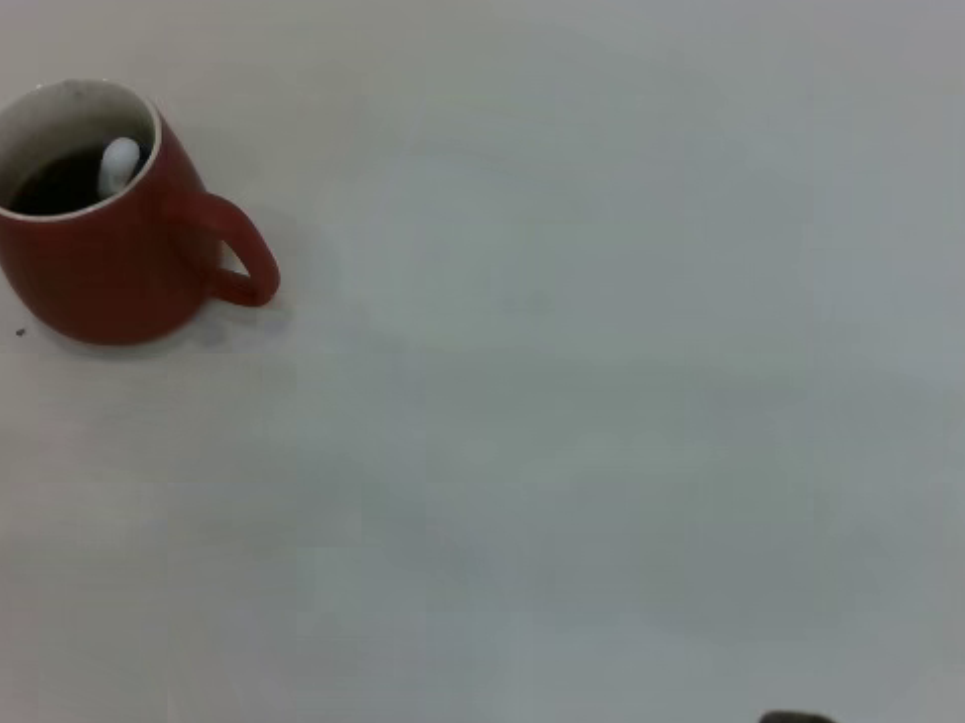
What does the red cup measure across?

About 9.5 centimeters

